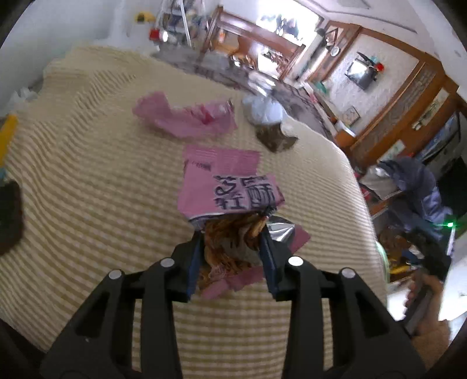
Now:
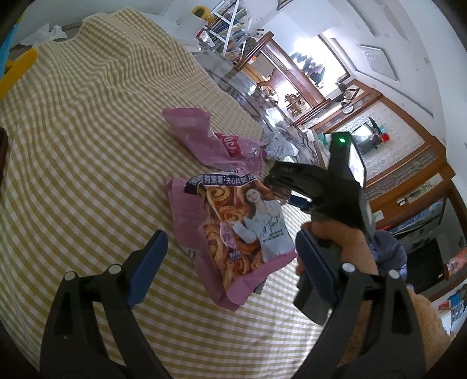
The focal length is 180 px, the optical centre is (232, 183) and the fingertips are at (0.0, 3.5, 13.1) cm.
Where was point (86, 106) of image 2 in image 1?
[69, 134]
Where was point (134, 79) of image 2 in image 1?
[103, 97]
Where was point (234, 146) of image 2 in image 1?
[203, 112]
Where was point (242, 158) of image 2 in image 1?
[216, 121]
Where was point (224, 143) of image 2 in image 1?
[193, 114]
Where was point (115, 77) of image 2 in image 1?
[85, 103]
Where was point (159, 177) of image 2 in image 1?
[141, 163]
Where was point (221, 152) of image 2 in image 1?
[194, 123]
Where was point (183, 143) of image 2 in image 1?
[158, 128]
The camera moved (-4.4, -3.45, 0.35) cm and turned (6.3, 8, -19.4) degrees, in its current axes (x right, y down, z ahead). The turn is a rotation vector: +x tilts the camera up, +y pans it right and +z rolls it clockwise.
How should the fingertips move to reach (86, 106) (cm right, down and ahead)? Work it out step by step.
Match in image 1: (69, 134)
Lens distortion: too large to triangulate
Depth by eye: about 12.8 cm
Right of the camera: about -15.2 cm
Down from the camera: about -8.0 cm
Offset = (right, down, depth) - fingertips = (-15.2, -8.0, 12.8) - (0.0, 3.5, 13.1) = (-15.2, -11.5, -0.3) cm
Between the fingers? no
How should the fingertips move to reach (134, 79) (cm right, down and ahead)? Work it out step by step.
Match in image 1: (103, 97)
Lens distortion: too large to triangulate
Depth by eye: about 20.2 cm
Right of the camera: about -14.3 cm
Down from the camera: about -15.3 cm
Offset = (right, down, depth) - fingertips = (-14.3, -15.3, 20.2) - (0.0, 3.5, 13.1) = (-14.3, -18.8, 7.1) cm
Between the fingers? no
